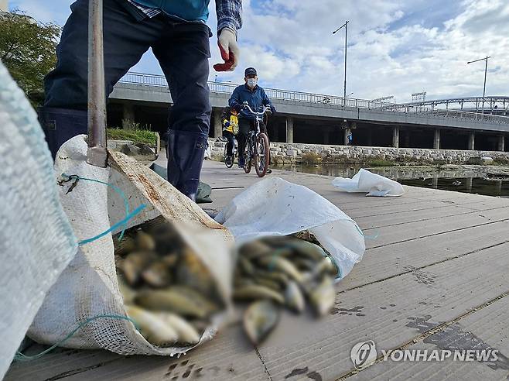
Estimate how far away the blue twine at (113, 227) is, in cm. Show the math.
Edge pixels: (79, 245), (145, 206)
True size ≈ 13.7 cm
Size in pixels = √((145 - 79)² + (245 - 206)²) = 77 px
Focal length ≈ 300 px
Distance = focal length × true size / size in pixels = 300 × 13.7 / 77 = 53.4 cm
